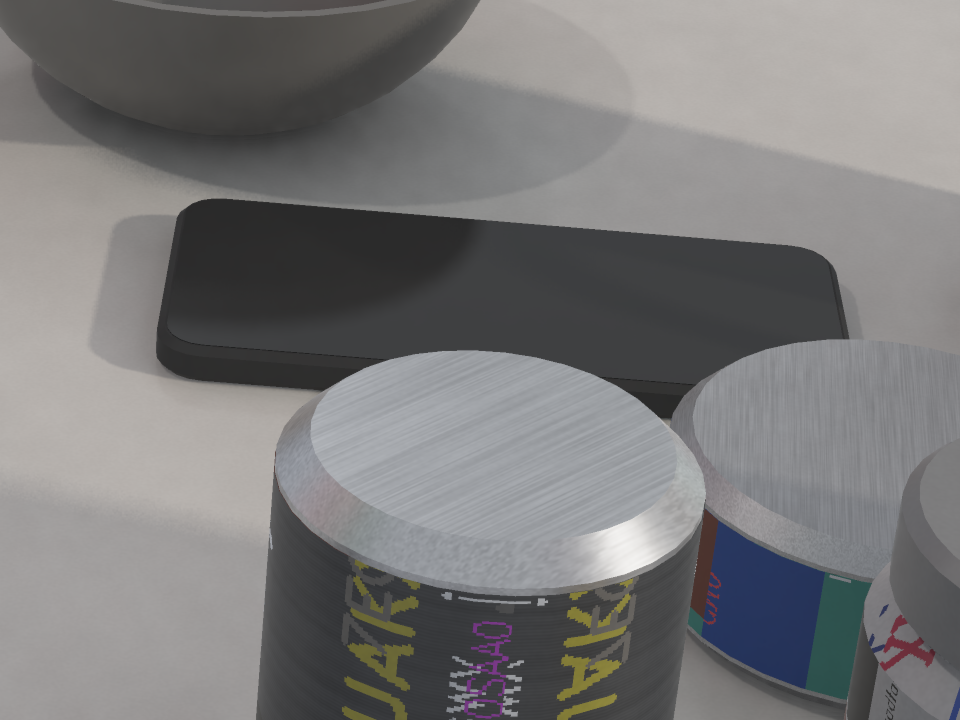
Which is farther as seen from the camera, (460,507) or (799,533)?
(799,533)

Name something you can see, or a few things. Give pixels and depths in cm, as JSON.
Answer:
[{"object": "phone", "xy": [476, 294], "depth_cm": 70.5}]

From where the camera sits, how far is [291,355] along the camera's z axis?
67.5 cm

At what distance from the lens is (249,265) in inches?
27.82

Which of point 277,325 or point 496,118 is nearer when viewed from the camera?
point 277,325

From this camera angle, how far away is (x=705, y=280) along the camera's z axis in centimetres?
72.0

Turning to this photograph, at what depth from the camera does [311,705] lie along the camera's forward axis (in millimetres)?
402

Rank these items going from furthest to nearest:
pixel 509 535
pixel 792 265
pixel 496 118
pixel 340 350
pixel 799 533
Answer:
pixel 496 118
pixel 792 265
pixel 340 350
pixel 799 533
pixel 509 535

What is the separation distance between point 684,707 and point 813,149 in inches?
9.56

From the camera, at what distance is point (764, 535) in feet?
1.921

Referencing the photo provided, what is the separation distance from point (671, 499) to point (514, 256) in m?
0.326

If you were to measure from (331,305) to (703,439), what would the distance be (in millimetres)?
116

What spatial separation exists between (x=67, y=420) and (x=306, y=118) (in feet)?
0.429

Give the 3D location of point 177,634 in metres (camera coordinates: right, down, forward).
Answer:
(-0.055, 0.050, 0.598)

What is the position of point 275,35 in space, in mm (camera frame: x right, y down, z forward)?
(-45, -71, 729)

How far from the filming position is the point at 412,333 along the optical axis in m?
0.687

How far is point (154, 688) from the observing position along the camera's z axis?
0.583 metres

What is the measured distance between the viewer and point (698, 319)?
70.4 centimetres
